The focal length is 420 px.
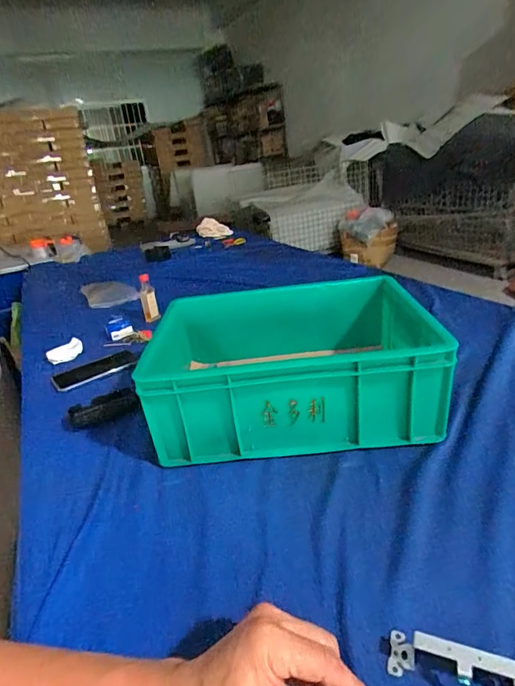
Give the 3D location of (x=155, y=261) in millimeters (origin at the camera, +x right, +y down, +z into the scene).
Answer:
(-407, -324, 1656)

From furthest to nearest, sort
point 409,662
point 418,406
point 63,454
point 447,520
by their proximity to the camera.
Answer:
point 63,454
point 418,406
point 447,520
point 409,662

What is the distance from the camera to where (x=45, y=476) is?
621mm

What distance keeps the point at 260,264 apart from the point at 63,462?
1220mm

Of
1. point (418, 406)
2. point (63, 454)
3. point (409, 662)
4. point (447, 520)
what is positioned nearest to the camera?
point (409, 662)

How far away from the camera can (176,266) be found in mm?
1675

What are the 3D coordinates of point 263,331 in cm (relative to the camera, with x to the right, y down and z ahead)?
(1.2, -2.1, 76.4)

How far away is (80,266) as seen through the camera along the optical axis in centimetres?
165.7

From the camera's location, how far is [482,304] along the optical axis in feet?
3.054

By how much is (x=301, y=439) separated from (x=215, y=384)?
0.142 metres

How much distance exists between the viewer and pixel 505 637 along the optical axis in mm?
336

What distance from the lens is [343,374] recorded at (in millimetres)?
504

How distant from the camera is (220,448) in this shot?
22.09 inches

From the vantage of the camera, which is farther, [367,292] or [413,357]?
[367,292]

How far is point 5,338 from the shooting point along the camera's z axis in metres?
1.592

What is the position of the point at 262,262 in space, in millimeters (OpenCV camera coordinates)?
(22, -328, 1700)

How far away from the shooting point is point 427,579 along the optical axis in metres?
0.391

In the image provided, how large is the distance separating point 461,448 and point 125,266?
4.682 feet

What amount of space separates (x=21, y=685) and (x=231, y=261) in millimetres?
1513

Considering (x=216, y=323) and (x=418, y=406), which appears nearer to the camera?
(x=418, y=406)

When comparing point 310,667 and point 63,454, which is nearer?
point 310,667

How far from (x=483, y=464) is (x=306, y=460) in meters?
0.217
